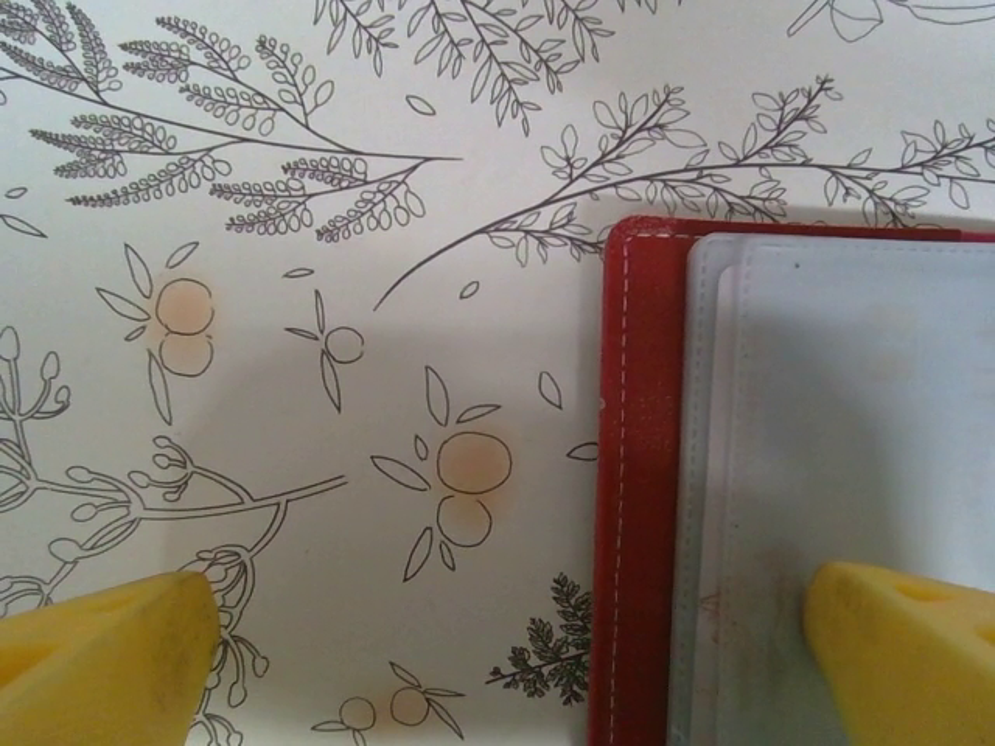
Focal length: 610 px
- the small red folding card holder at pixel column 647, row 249 L-R distance from jaws: 2.2 centimetres right
- the small red folding card holder observed depth: 10.1 centimetres
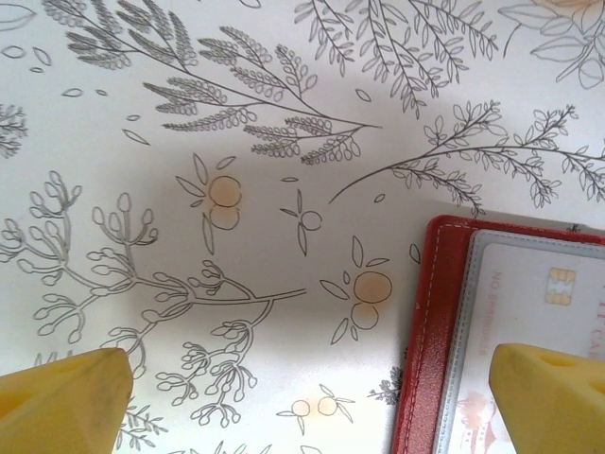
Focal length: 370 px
- the pale VIP credit card L-R distance from jaws: 7.5 centimetres right
- the pale VIP credit card observed depth: 12.0 centimetres
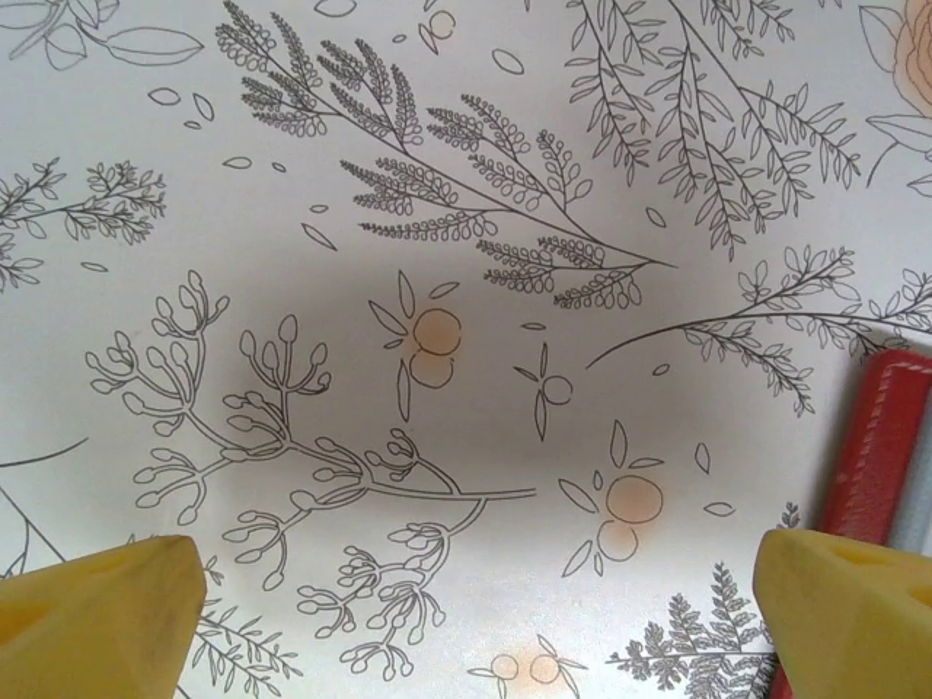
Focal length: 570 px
- the small red folding card holder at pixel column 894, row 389 L-R distance from jaws: 9.0 centimetres right
- the small red folding card holder observed depth: 12.2 centimetres
